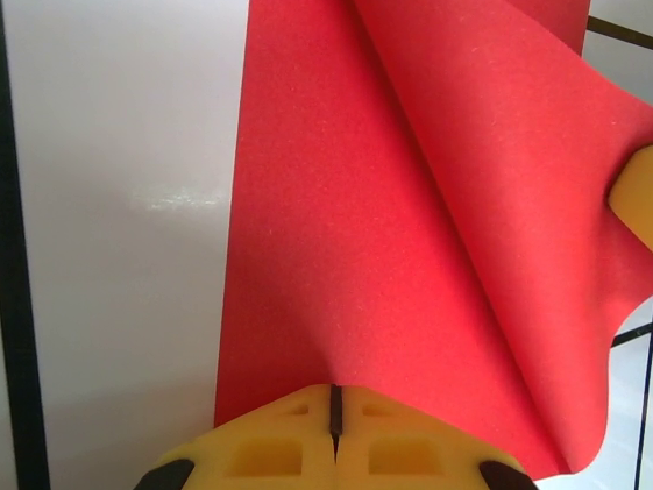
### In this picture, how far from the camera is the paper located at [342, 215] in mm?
~92 millimetres

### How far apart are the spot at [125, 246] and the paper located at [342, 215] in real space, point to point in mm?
~40 millimetres

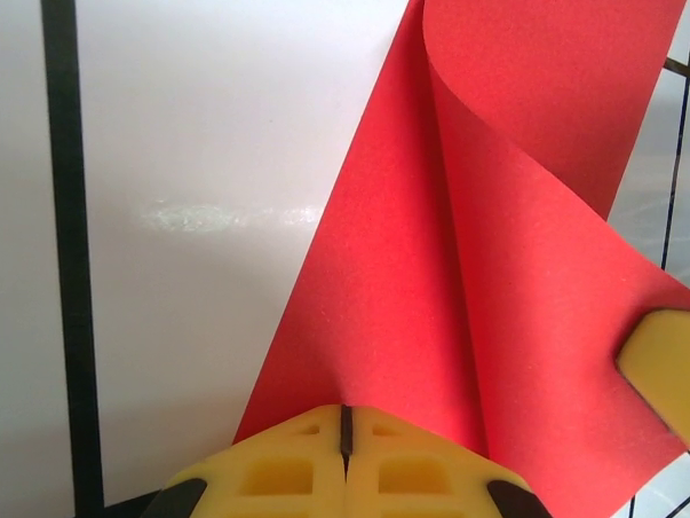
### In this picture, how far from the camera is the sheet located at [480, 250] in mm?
~92 millimetres

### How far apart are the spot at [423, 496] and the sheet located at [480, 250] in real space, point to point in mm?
~49 millimetres

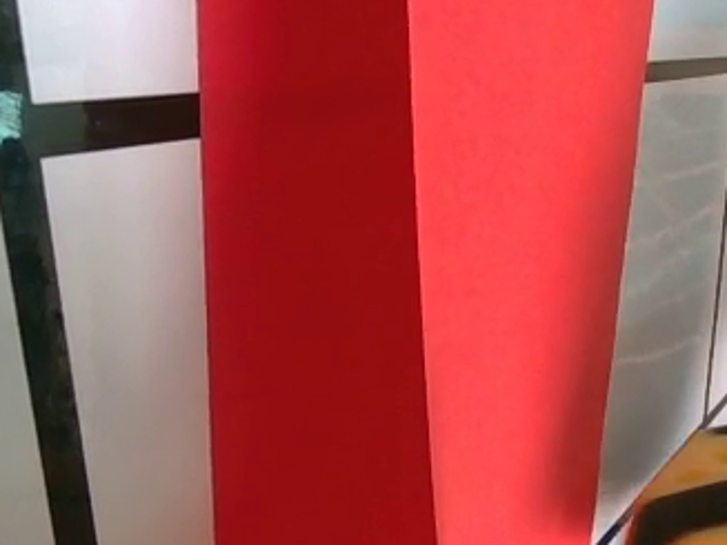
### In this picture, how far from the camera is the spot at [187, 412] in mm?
~85 millimetres

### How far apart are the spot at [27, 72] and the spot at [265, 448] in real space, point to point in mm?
~42 millimetres

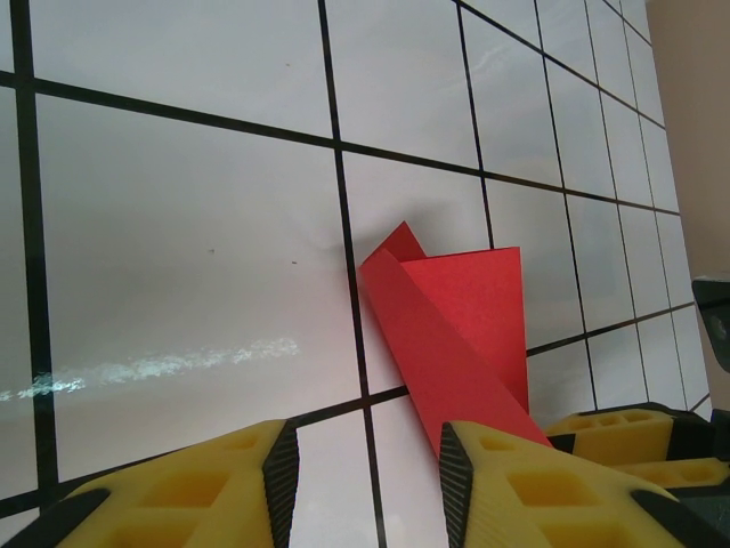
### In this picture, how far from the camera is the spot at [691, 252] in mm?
~525 millimetres

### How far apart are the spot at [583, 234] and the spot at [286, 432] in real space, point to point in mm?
~295 millimetres

